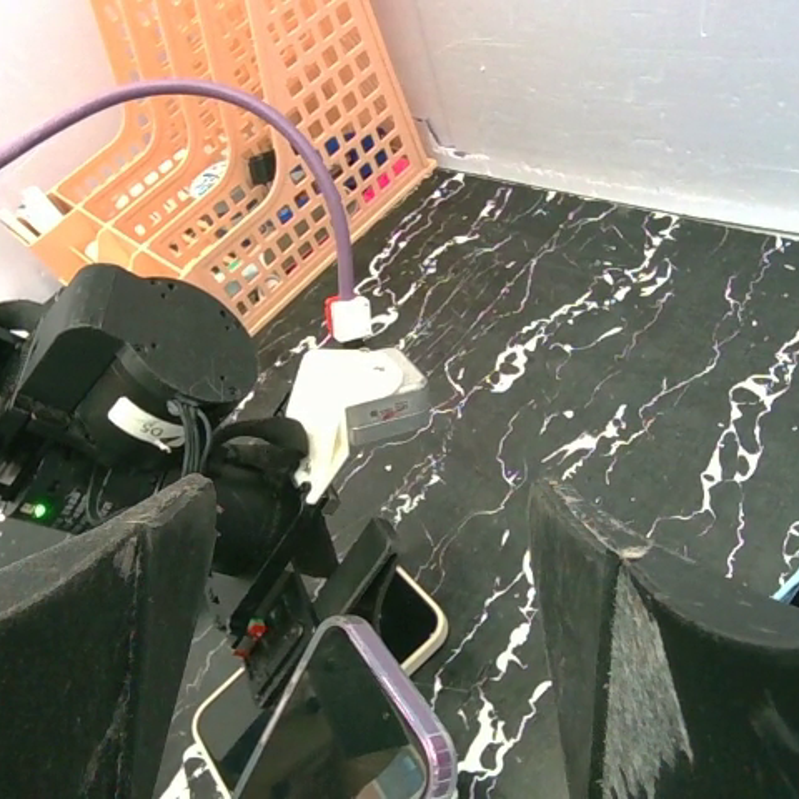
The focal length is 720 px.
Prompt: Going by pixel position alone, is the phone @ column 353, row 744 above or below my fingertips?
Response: The phone @ column 353, row 744 appears below the fingertips in the image.

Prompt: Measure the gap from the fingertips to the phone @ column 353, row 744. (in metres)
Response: Around 0.134m to the phone @ column 353, row 744.

